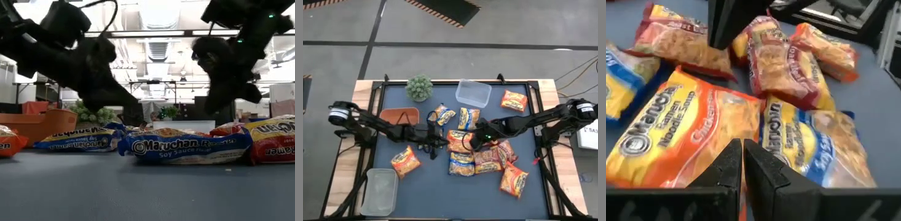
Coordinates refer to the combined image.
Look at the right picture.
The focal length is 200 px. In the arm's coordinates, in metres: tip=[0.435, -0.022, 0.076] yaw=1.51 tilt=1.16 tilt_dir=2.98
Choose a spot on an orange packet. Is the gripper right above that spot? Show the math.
Orange packet: at (687, 130)
Going straight down, the gripper lands at: (714, 202)
Offset right in the picture ≈ -0.032 m
Offset up in the picture ≈ 0.041 m
Picture right, in the arm's axes = (cos(yaw), sin(yaw)) = (cos(1.51), sin(1.51)) = (0.061, 0.998)
Picture up, in the arm's axes = (-sin(yaw), cos(yaw)) = (-0.998, 0.061)
Move = offset right · picture right + offset up · picture up = -0.032 · (0.061, 0.998) + 0.041 · (-0.998, 0.061) = (-0.043, -0.029) m
New position = tip + move = (0.435, -0.022) + (-0.043, -0.029) = (0.392, -0.051) m
Distance to move = √((-0.043)² + (-0.029)²) = 0.052 m
Lined up (within 0.02 m)? 0.052 ≥ 0.02, so no
